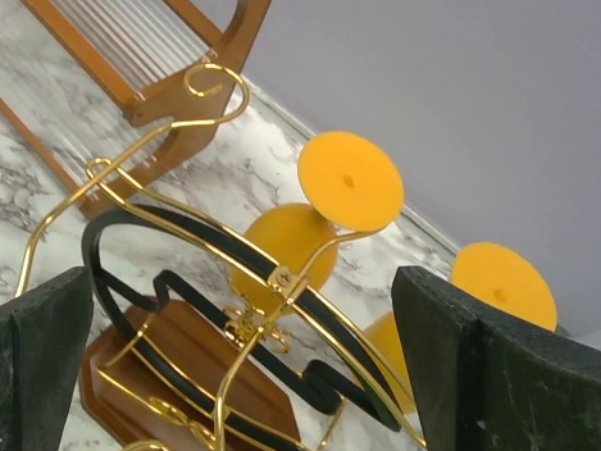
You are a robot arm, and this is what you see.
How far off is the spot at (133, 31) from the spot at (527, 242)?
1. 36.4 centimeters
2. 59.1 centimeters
2.
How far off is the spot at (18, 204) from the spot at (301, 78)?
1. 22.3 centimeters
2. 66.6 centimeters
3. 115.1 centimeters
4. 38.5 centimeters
4.
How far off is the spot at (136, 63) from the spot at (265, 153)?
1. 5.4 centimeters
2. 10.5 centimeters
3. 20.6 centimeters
3.
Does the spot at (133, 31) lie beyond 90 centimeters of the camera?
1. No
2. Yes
1.
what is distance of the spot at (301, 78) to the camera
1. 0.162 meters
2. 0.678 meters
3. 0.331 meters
2.
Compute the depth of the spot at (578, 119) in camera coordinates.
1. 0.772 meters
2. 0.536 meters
2.
